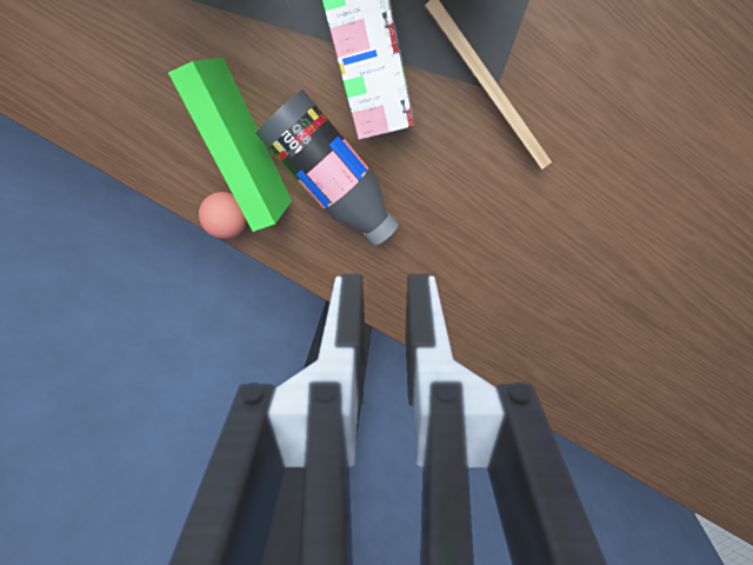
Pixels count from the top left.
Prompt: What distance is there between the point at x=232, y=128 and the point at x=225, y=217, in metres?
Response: approx. 0.081 m

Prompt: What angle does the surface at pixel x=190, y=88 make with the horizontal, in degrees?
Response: approx. 0°

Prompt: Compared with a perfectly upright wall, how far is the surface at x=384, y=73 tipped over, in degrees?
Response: approx. 90°

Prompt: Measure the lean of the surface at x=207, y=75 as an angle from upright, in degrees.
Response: approx. 0°

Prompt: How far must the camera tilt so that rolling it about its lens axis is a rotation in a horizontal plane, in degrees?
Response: approx. 28°

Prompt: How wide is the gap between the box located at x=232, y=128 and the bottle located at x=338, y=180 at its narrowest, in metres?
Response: approx. 0.008 m

